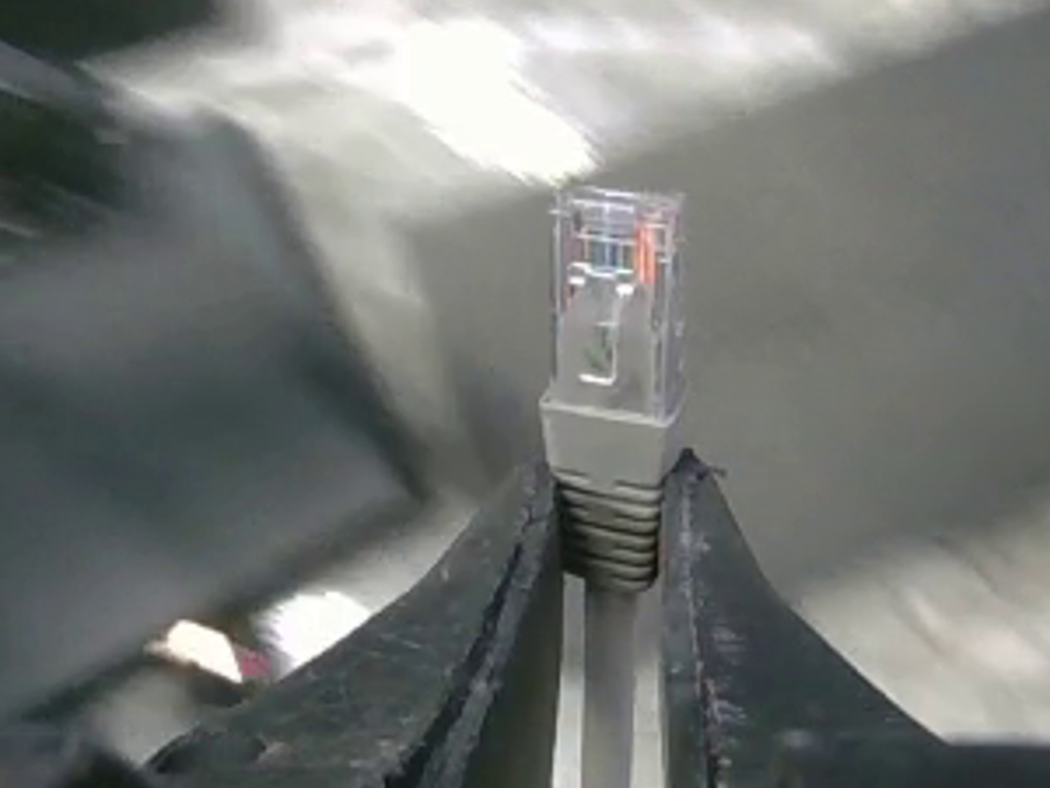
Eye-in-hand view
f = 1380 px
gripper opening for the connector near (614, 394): 0.5 in
